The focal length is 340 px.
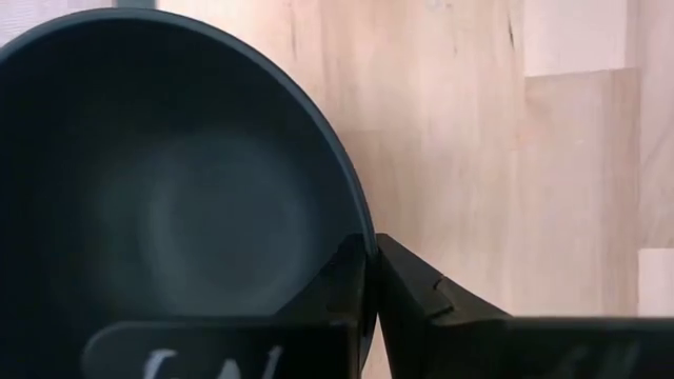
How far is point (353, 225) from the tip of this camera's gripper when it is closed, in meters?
0.010

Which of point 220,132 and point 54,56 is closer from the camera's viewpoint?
point 54,56

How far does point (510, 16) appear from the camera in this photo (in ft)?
0.488

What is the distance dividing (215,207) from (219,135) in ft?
0.100

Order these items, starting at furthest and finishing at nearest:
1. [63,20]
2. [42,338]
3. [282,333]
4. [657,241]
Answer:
[657,241], [42,338], [63,20], [282,333]

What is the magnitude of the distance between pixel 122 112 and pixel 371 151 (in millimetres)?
103

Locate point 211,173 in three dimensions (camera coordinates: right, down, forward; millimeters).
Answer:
(-52, -8, 138)

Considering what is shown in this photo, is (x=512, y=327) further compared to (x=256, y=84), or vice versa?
(x=256, y=84)

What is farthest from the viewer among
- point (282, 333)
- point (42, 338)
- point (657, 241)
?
point (657, 241)

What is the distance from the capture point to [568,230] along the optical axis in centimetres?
15.2

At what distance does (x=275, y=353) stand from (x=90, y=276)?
0.455ft

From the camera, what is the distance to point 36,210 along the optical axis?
0.125 meters

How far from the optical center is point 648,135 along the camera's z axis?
14.4 centimetres

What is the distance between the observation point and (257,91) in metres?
0.114

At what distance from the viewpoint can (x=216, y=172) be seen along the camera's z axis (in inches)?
5.43

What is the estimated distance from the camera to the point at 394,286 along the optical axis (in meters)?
0.077

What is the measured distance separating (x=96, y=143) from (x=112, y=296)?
62 millimetres

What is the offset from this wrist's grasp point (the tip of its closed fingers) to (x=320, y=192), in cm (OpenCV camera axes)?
(-1.7, -1.9, 1.6)

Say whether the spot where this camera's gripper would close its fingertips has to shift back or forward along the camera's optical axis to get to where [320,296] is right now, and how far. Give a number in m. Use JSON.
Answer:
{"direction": "back", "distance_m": 0.043}

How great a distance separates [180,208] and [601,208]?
0.183 meters

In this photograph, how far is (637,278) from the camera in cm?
14.9

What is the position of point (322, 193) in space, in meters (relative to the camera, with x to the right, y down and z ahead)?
(-0.006, 0.000, 0.125)

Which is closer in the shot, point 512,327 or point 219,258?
point 512,327

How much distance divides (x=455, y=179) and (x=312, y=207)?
7.1 cm

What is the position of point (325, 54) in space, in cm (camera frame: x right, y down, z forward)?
(-0.7, -6.6, 16.3)

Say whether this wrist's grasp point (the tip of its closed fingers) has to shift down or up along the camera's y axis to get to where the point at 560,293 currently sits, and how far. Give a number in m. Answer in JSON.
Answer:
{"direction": "down", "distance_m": 0.027}

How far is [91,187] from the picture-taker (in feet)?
0.436
